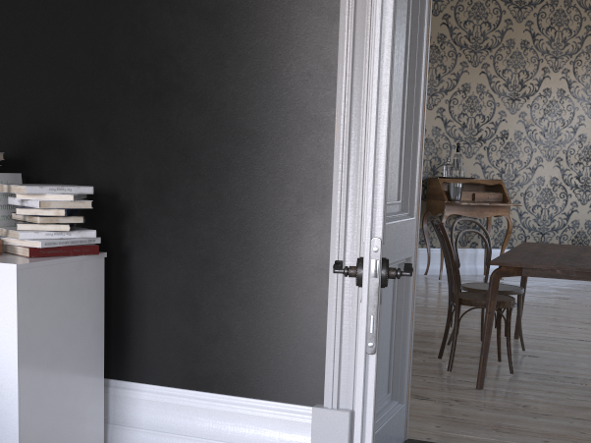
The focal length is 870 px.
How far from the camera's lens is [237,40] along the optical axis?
135 inches

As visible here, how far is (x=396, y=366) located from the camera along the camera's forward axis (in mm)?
3846

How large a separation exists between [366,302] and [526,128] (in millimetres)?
9407

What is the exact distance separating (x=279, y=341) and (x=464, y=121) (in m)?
7.96

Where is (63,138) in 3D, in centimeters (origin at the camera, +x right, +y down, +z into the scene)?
(-98, -35, 372)

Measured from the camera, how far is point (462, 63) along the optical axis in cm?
1083

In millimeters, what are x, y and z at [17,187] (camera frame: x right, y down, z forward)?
(-1052, -128, 3307)

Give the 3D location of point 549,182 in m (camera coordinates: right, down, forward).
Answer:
(3.24, -0.49, 11.22)

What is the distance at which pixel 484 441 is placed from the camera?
406 centimetres

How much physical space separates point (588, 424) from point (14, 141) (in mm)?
3115

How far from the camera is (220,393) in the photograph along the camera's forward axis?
3.51 meters

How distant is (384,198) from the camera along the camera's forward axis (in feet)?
7.18

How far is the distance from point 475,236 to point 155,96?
8018 millimetres

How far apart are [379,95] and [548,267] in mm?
3056

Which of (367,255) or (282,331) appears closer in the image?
(367,255)

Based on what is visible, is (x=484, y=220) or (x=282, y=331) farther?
(x=484, y=220)

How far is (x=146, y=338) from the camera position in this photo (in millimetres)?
3625

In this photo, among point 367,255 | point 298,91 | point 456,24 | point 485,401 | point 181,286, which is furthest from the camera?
point 456,24

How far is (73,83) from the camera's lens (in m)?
3.69

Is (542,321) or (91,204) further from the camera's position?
(542,321)

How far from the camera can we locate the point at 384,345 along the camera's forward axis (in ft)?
12.0

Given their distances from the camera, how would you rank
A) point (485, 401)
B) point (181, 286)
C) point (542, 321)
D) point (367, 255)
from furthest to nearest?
point (542, 321) → point (485, 401) → point (181, 286) → point (367, 255)

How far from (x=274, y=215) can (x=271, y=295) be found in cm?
31
